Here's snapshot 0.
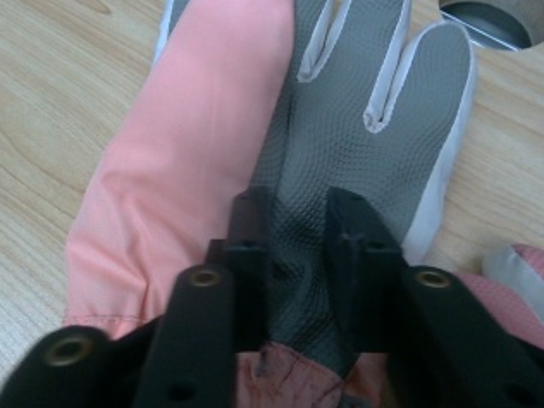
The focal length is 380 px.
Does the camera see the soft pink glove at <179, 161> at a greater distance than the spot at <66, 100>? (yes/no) No.
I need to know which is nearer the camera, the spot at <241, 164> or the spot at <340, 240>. spot at <340, 240>
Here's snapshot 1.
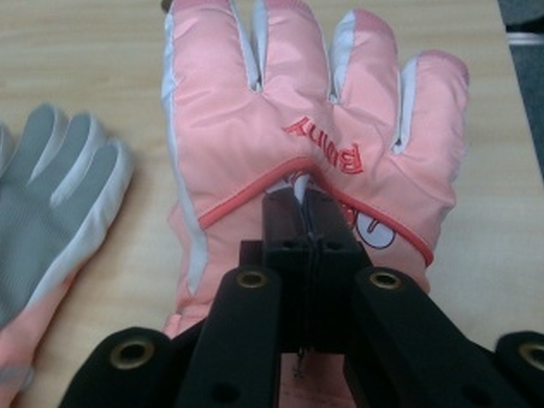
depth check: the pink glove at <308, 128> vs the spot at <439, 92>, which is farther spot at <439, 92>
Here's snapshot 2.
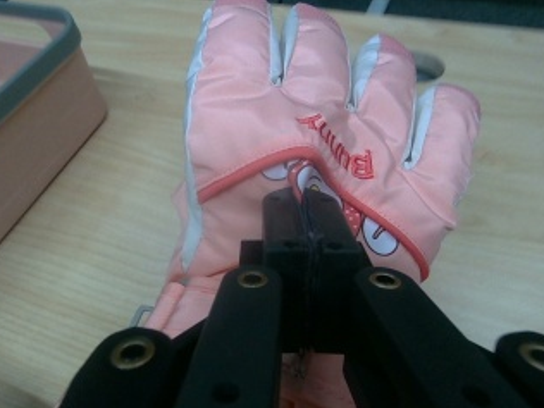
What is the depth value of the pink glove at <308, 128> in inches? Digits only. 4.6
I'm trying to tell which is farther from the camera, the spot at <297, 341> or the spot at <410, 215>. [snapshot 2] spot at <410, 215>
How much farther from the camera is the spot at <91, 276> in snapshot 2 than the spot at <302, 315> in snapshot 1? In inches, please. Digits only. 6.7
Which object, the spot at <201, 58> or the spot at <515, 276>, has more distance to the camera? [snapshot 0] spot at <201, 58>
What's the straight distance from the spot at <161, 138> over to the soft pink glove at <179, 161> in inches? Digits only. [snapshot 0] 0.3
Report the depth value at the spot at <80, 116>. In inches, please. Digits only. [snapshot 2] 12.2
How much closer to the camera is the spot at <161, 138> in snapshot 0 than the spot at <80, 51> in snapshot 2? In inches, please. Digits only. 7.4
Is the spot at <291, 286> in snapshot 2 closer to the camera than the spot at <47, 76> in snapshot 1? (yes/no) Yes.
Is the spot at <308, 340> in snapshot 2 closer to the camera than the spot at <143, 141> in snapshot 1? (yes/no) Yes.
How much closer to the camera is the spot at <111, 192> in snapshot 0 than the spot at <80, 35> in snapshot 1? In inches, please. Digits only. 9.2
